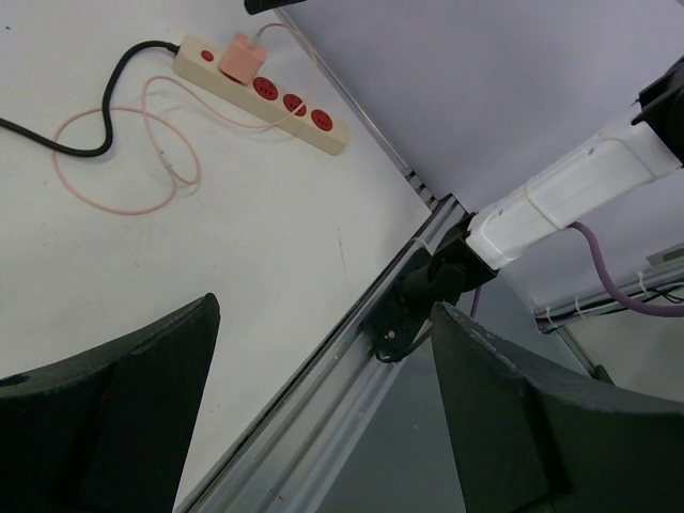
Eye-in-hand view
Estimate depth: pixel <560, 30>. 57.9 centimeters
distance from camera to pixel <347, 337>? 49.5 centimeters
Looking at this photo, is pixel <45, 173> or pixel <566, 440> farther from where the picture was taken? pixel <45, 173>
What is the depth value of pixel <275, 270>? 47.4 centimeters
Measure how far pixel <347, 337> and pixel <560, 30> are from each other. 51.6 centimeters
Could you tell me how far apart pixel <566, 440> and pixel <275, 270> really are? 42.7 centimeters
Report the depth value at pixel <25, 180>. 35.5 centimeters
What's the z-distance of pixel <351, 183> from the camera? 62.6 centimeters
